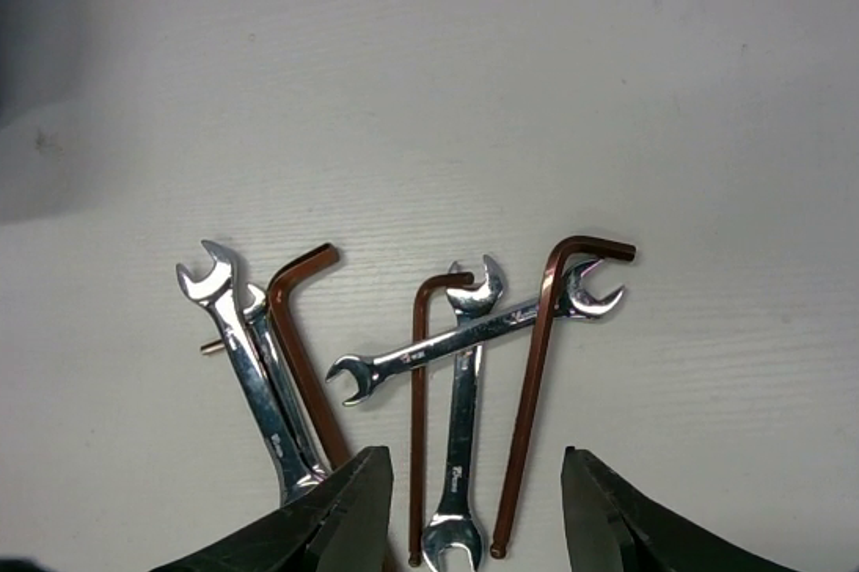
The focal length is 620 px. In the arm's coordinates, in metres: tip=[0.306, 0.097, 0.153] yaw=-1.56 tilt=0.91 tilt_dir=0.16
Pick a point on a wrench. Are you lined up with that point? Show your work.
Wrench: at (575, 305)
Spot straight below the gripper: (534, 430)
Offset right in the picture ≈ 0.020 m
Offset up in the picture ≈ 0.059 m
Picture right, in the arm's axes = (cos(yaw), sin(yaw)) = (cos(-1.56), sin(-1.56)) = (0.011, -1.000)
Picture up, in the arm's axes = (-sin(yaw), cos(yaw)) = (1.000, 0.011)
Move = offset right × picture right + offset up × picture up = 0.020 × (0.011, -1.000) + 0.059 × (1.000, 0.011) = (0.059, -0.019) m
Goal = tip + move = (0.306, 0.097) + (0.059, -0.019) = (0.365, 0.078) m
Distance to move = √(0.059² + (-0.019)²) = 0.062 m
Lined up (within 0.02 m)? 0.062 ≥ 0.02, so no
